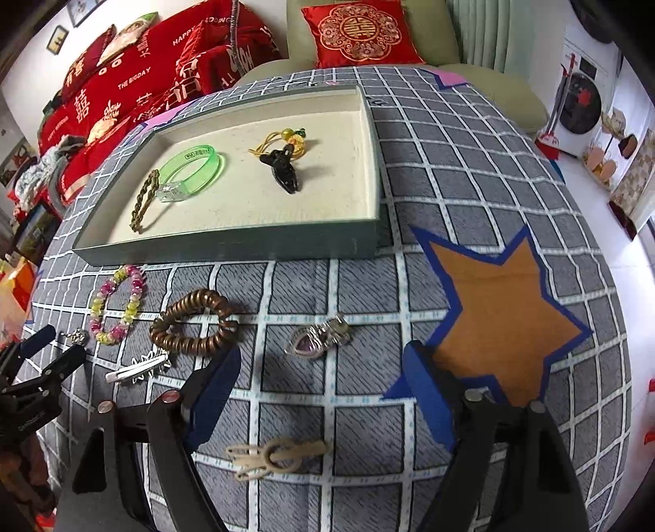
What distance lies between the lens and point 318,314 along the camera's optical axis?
0.137 metres

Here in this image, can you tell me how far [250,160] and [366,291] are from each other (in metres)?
0.167

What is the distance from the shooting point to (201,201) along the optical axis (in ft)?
0.636

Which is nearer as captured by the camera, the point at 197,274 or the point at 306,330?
the point at 306,330

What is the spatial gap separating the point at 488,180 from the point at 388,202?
0.104 metres

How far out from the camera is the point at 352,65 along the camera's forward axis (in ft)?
2.158

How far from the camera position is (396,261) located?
14.5cm

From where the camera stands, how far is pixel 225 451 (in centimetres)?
10.5

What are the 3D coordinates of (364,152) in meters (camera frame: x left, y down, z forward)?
(-0.038, -0.109, 0.195)

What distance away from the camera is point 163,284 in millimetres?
161

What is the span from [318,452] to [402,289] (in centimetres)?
9.7

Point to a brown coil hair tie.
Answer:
(194, 327)

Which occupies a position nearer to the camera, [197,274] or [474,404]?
[474,404]

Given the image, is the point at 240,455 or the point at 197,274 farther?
the point at 197,274

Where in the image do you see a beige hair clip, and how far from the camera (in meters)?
(278,454), 0.101 meters

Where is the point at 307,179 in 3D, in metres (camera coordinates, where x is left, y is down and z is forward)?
(0.010, -0.078, 0.187)

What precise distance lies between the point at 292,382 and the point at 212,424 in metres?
0.054

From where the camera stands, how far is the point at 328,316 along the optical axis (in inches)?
5.35

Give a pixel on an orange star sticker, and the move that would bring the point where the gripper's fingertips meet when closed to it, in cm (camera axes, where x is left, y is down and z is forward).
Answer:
(499, 315), offset (-10.4, -1.6, -0.9)

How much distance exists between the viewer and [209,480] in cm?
9.6
